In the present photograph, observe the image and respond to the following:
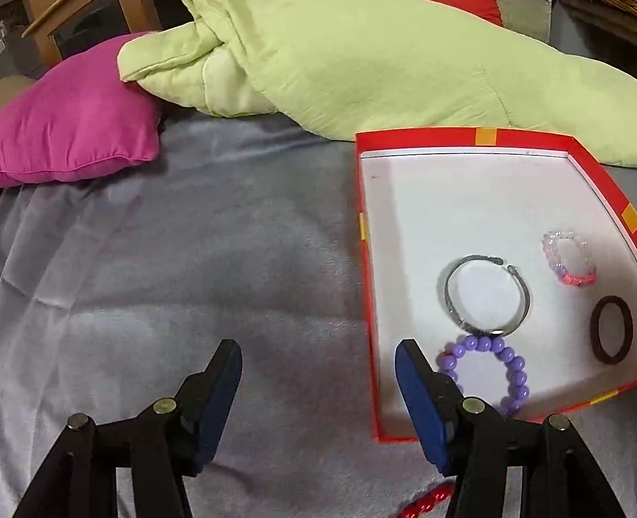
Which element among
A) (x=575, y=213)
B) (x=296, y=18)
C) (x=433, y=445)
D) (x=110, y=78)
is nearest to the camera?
(x=433, y=445)

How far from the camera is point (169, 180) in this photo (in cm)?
37.4

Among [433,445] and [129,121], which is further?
[129,121]

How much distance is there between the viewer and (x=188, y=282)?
24.4cm

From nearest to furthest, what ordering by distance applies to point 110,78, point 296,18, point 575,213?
1. point 575,213
2. point 296,18
3. point 110,78

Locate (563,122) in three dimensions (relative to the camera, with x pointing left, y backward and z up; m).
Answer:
(-0.286, -0.253, 0.161)

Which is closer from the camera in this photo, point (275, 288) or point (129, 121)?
point (275, 288)

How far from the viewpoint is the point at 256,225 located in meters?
0.273

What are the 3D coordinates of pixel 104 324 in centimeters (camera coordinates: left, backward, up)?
(19.3, -22.9, -5.9)

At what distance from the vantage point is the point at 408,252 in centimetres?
22.4

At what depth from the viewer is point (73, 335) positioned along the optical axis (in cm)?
23.1

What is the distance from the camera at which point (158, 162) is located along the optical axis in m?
0.396

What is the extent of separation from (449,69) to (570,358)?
286 mm

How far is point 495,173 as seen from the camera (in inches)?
10.26

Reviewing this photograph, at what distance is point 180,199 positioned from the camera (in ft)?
1.097

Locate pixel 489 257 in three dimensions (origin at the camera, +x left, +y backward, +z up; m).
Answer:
(-0.127, -0.206, 0.002)

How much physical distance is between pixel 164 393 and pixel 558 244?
0.322m

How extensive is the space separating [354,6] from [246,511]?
0.438m

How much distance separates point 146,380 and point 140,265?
0.408 feet

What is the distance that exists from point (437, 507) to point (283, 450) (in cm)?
9.5

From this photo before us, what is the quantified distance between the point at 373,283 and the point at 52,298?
14.55 inches

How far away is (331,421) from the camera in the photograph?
0.163m

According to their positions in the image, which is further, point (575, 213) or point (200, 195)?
point (200, 195)
